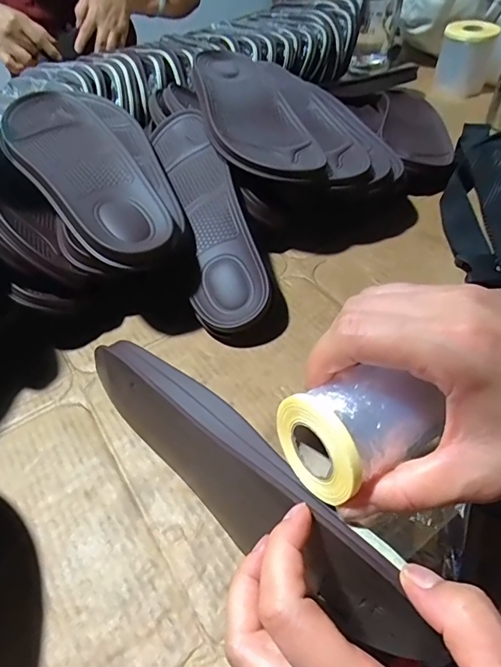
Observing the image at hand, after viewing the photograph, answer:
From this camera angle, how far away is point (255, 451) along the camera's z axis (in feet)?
0.760

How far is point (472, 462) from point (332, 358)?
0.068 meters

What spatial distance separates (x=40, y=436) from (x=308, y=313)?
25.1cm

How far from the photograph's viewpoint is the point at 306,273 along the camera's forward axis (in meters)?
0.448

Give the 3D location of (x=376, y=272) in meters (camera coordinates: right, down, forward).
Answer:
(0.128, -0.062, 0.445)

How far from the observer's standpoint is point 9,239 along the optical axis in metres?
0.350

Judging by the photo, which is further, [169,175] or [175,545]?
[169,175]

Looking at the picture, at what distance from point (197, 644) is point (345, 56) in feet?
2.556

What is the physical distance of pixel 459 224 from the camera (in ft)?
1.515

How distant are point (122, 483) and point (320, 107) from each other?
432mm

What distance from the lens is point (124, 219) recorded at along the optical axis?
14.47 inches

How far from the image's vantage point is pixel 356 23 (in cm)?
70.9

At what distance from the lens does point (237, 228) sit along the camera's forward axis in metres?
0.396

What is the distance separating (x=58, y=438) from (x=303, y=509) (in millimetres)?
231

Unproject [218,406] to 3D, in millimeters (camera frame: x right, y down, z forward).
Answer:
(-19, 43, 262)

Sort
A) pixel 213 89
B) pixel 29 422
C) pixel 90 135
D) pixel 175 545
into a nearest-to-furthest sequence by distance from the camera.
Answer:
pixel 175 545 < pixel 29 422 < pixel 90 135 < pixel 213 89

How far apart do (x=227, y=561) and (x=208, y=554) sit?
1.3 cm

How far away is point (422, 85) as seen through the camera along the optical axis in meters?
0.716

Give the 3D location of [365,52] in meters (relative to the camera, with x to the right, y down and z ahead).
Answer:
(0.202, -0.496, 0.772)

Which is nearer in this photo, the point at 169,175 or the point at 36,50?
the point at 169,175

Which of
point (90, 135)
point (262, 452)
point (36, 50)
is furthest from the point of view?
point (36, 50)

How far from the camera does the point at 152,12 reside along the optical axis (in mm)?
887
